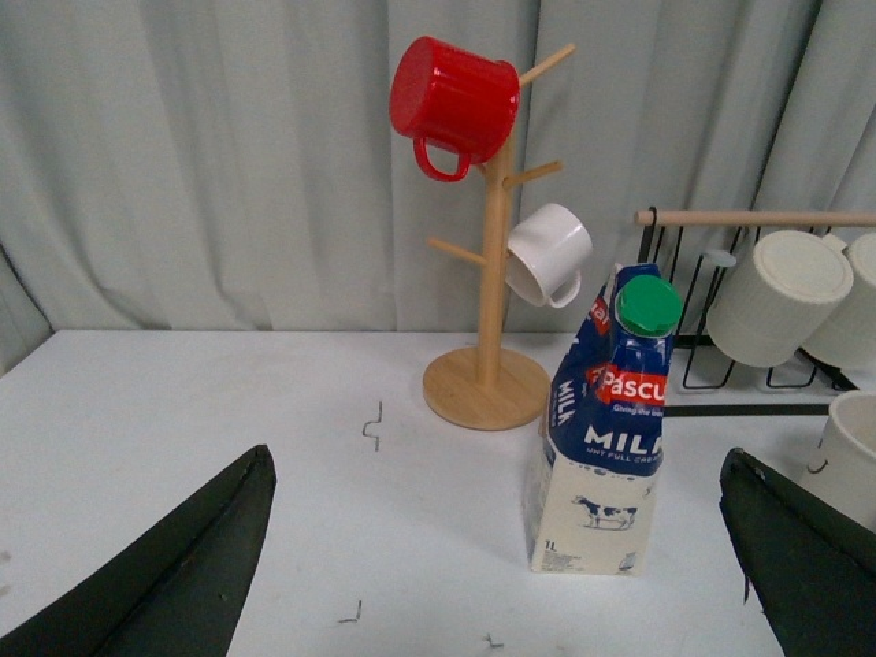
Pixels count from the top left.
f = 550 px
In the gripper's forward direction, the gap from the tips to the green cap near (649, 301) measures 17.2 centimetres.
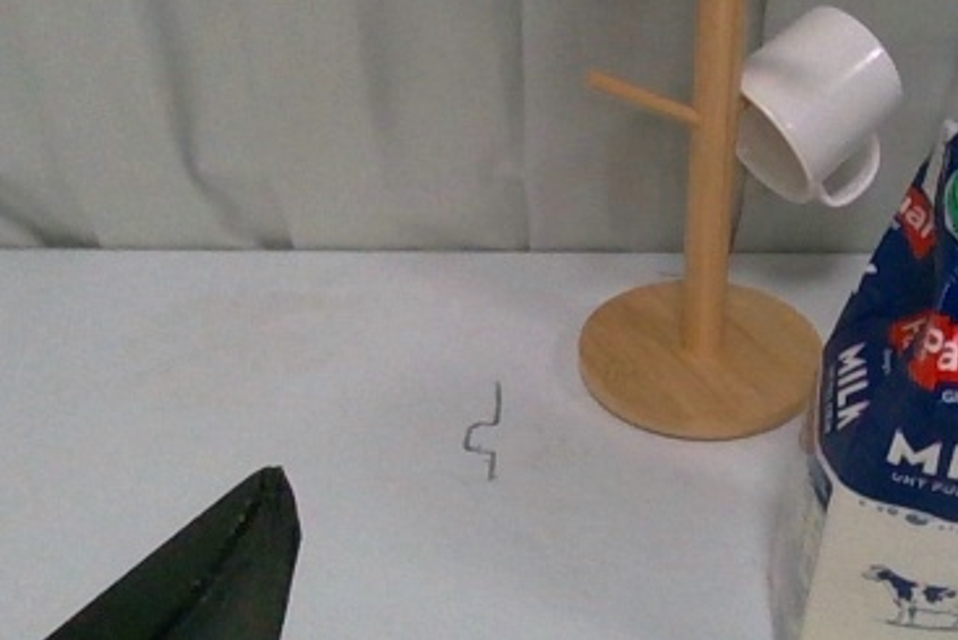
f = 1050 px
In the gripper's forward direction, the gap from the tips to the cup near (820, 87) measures 36.7 centimetres.
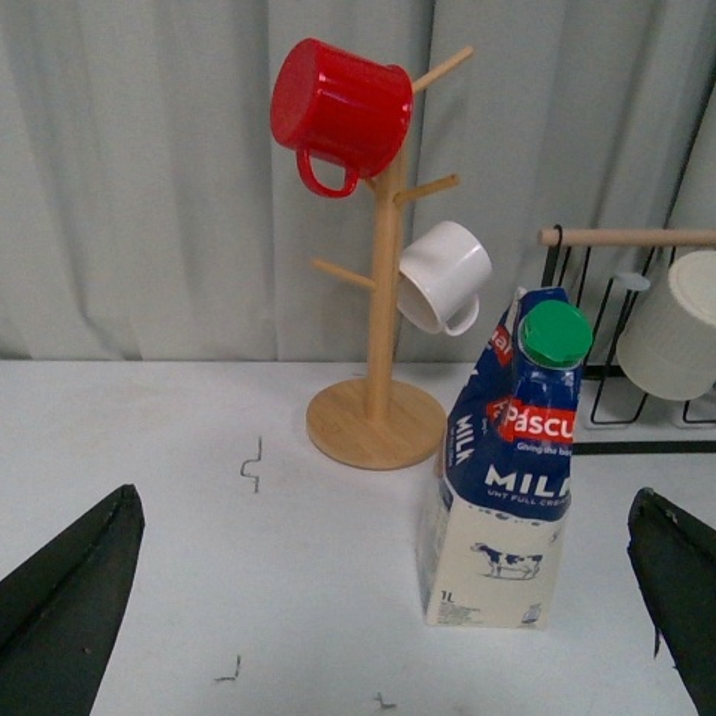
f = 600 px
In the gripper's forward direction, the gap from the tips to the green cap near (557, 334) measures 16.9 centimetres.
